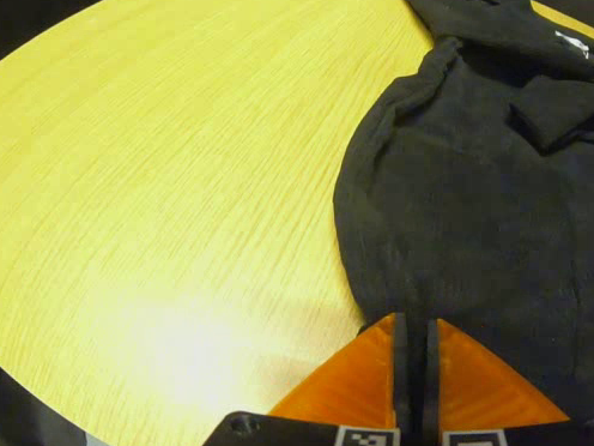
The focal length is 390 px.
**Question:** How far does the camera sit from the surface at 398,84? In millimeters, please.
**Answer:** Somewhere near 208 mm.

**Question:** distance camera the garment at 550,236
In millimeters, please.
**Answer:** I'd say 158 mm.

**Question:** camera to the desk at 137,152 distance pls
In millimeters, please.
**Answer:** The depth is 180 mm.

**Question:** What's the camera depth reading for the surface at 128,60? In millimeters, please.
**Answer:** 222 mm, roughly.

